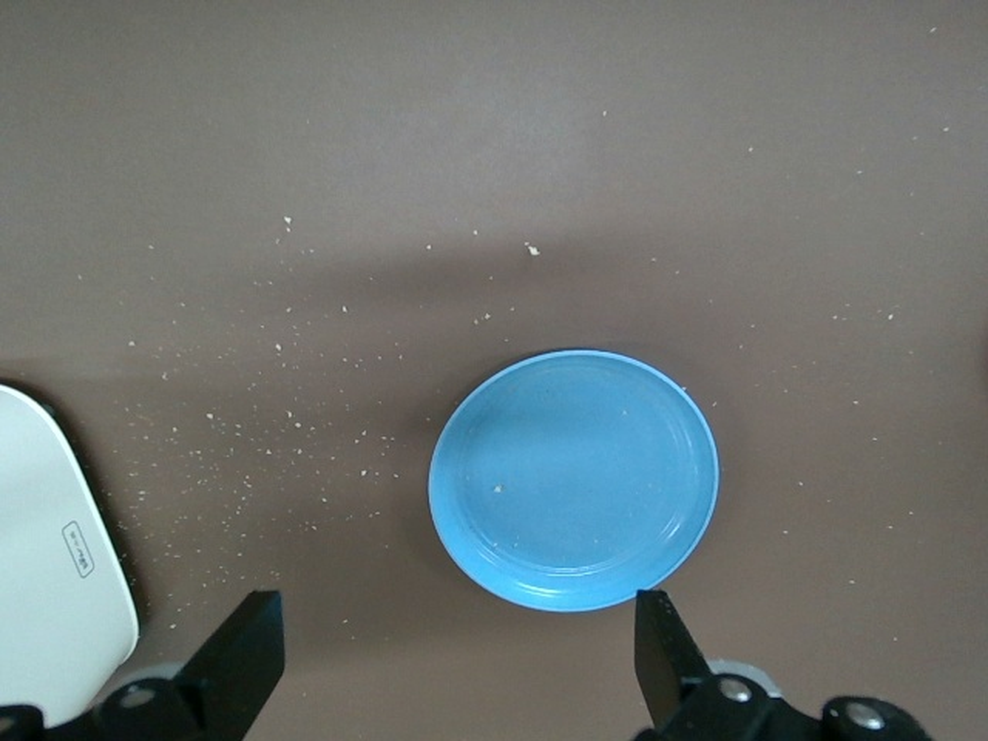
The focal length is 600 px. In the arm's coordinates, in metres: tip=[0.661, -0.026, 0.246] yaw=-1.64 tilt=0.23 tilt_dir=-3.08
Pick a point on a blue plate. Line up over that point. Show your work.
Blue plate: pixel (575, 471)
Spot straight below the gripper: (471, 354)
Offset right in the picture ≈ 0.070 m
Offset up in the picture ≈ -0.086 m
Picture right, in the arm's axes = (cos(yaw), sin(yaw)) = (cos(-1.64), sin(-1.64)) = (-0.069, -0.998)
Picture up, in the arm's axes = (-sin(yaw), cos(yaw)) = (0.998, -0.069)
Move = offset right · picture right + offset up · picture up = 0.070 · (-0.069, -0.998) + (-0.086) · (0.998, -0.069) = (-0.091, -0.064) m
Goal = tip + move = (0.661, -0.026) + (-0.091, -0.064) = (0.570, -0.090) m
Length of the move = √((-0.091)² + (-0.064)²) = 0.111 m
Lined up already (within 0.02 m)? 0.111 ≥ 0.02, so no
